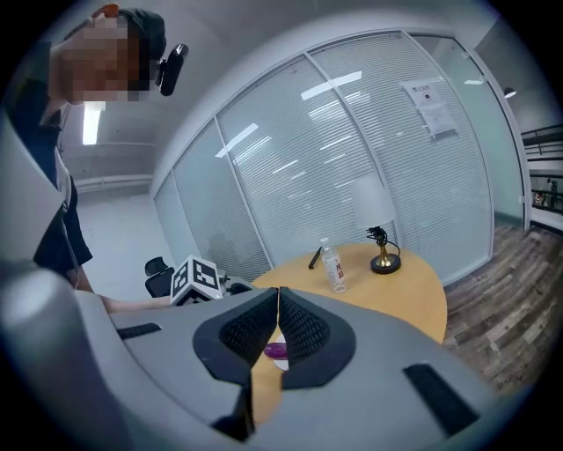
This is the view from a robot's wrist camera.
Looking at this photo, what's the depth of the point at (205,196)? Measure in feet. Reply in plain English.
The depth at the point at (205,196) is 4.8 ft.
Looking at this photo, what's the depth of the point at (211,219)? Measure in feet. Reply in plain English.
The depth at the point at (211,219) is 4.9 ft.
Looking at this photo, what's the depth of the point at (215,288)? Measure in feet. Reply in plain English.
The depth at the point at (215,288) is 0.6 ft.
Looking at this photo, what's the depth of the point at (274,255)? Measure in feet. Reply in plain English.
The depth at the point at (274,255) is 4.1 ft.
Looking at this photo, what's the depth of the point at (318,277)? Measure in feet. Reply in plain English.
The depth at the point at (318,277) is 2.1 ft.
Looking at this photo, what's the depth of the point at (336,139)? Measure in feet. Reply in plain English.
The depth at the point at (336,139) is 2.7 ft.
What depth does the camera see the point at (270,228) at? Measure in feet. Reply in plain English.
The camera sees the point at (270,228) at a depth of 4.0 ft.
